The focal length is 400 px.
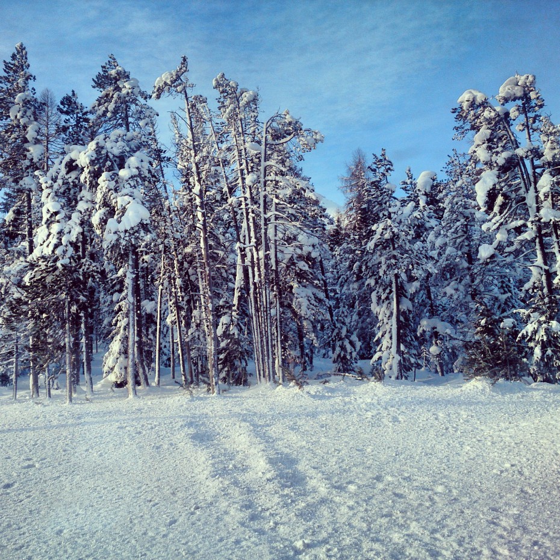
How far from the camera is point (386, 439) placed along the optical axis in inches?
305

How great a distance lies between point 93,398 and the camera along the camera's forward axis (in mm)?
20828

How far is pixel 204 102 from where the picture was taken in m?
18.4

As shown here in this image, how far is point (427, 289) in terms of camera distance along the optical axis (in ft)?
88.9

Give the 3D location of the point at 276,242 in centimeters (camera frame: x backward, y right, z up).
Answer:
(-1823, -15, 173)

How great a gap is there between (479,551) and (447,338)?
78.8 feet

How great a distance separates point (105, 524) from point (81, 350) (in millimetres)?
22822

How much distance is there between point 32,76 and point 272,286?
17.8 meters

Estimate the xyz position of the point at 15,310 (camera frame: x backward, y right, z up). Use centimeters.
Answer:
(-1864, -1241, -143)

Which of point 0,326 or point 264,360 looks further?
point 0,326

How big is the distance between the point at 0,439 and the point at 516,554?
10201mm

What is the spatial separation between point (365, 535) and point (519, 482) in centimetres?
275

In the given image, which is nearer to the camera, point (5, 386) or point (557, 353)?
point (557, 353)

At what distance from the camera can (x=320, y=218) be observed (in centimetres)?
1903

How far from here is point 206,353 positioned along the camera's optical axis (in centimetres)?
2427

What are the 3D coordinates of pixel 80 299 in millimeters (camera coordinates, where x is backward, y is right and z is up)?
(-18344, -9233, -905)

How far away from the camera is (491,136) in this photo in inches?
618

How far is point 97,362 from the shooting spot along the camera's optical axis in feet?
169

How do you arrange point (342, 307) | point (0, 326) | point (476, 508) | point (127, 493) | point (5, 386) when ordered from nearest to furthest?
point (476, 508) → point (127, 493) → point (0, 326) → point (342, 307) → point (5, 386)

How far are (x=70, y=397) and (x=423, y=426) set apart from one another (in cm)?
1606

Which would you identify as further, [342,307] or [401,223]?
[342,307]

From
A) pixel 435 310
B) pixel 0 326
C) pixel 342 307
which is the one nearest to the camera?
pixel 0 326

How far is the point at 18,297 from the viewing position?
18922 millimetres
